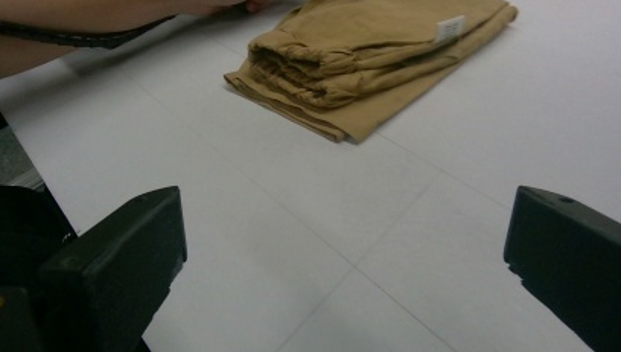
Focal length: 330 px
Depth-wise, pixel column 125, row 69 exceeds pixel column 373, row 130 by 8.0 cm.
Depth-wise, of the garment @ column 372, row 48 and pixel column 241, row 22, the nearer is the garment @ column 372, row 48.
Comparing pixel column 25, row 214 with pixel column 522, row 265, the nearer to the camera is pixel column 522, row 265.
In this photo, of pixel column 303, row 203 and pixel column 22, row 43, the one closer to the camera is pixel column 303, row 203.
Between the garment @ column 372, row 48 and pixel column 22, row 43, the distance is 29.7 cm.
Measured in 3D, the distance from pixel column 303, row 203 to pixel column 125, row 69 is 25.1 cm.
